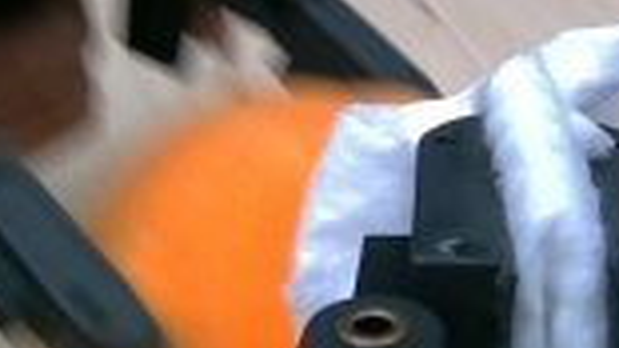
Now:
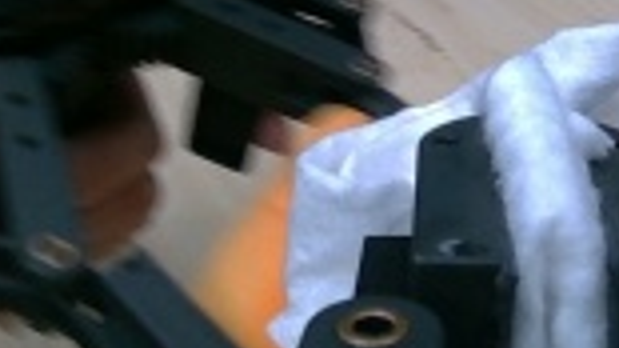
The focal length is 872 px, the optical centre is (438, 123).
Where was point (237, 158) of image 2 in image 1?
moved
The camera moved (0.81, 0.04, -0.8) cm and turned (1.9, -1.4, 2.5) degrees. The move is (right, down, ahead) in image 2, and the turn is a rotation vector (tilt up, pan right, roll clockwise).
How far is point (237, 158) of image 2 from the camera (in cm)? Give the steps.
In image 1: it moved, so can't triangulate
Depth by eye: about 21.8 cm
